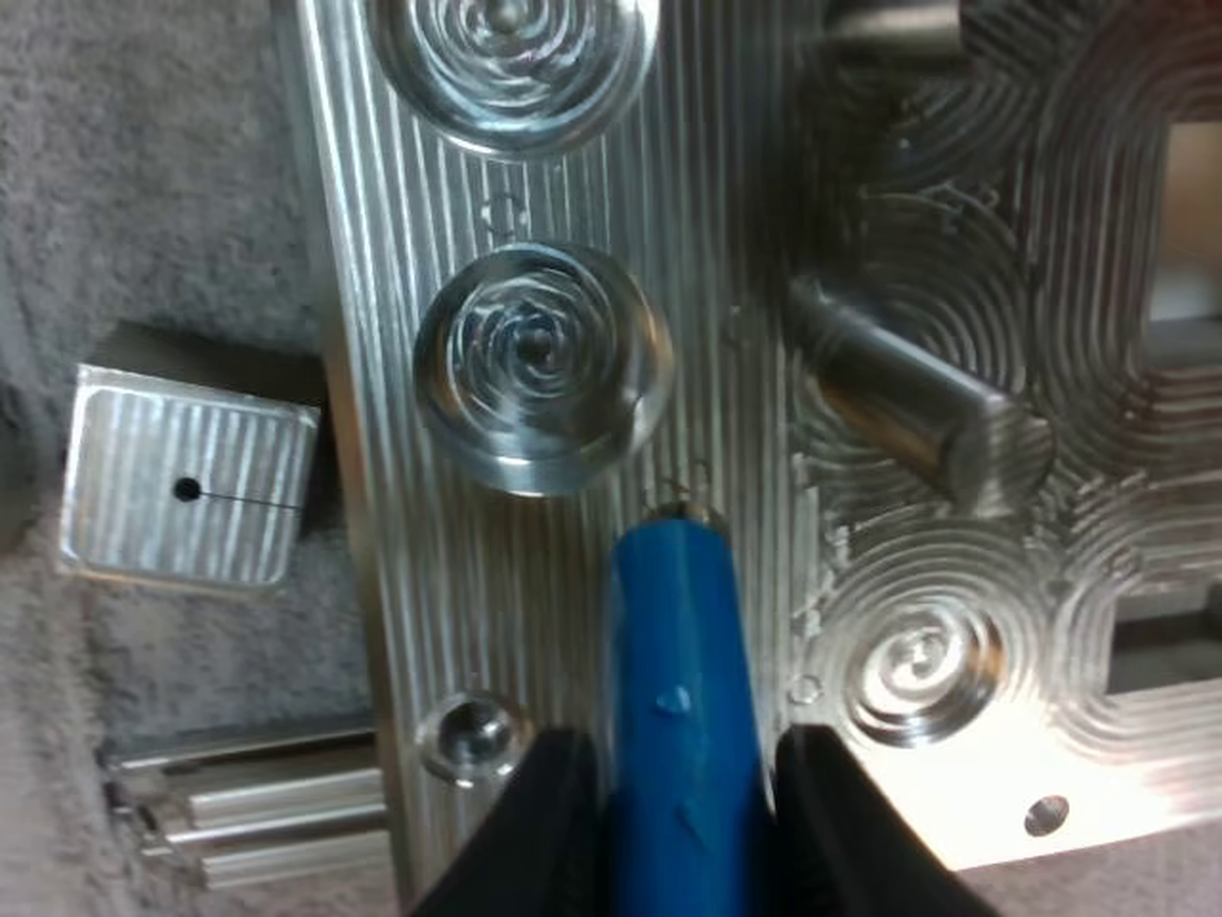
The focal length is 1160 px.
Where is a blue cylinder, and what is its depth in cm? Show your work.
Pixel: (684, 652)
Opposite edges: (615, 713), (753, 708)
Apparent size = √((753 - 615)² + (713 - 708)²) = 138 px
Real size ≈ 1.4 cm
Distance = focal length × real size / apparent size = 1160 × 1.4 / 138 = 11.8 cm
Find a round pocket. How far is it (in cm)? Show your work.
Pixel: (543, 365)
Opposite edges: (435, 438), (643, 296)
Apparent size = √((643 - 435)² + (438 - 296)²) = 252 px
Real size ≈ 4.0 cm
Distance = focal length × real size / apparent size = 1160 × 4.0 / 252 = 18.4 cm
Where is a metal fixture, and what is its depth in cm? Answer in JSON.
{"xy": [373, 289], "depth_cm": 17.3}
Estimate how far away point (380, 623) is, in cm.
19.2
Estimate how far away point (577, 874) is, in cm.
9.2
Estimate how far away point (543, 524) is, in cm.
19.1
